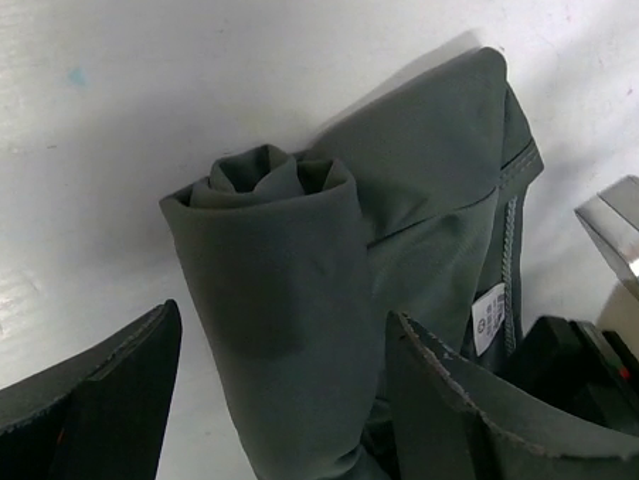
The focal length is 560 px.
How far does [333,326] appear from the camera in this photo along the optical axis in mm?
184

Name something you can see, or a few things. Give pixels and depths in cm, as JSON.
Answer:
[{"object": "grey t-shirt", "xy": [278, 295], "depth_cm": 16.9}]

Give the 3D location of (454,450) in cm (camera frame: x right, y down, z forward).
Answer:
(2.0, 3.2, 8.2)

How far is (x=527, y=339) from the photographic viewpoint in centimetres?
22.7

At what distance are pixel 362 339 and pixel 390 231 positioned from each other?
1.80 inches

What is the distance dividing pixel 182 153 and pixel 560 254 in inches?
7.69

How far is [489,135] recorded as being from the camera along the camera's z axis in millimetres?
225

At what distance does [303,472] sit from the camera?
0.20 meters

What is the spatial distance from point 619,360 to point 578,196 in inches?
3.73

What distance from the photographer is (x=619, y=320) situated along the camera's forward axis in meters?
0.21

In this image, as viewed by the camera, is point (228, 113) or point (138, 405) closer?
point (138, 405)

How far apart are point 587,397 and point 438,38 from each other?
0.14m

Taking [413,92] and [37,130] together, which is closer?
[37,130]

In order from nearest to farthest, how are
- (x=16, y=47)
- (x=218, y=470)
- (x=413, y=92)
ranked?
(x=16, y=47) → (x=413, y=92) → (x=218, y=470)

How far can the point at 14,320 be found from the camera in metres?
0.18

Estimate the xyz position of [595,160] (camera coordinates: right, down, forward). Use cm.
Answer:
(13.3, -3.8, 27.1)

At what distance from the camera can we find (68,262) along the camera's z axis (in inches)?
7.13

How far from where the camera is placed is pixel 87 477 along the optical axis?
0.09 meters
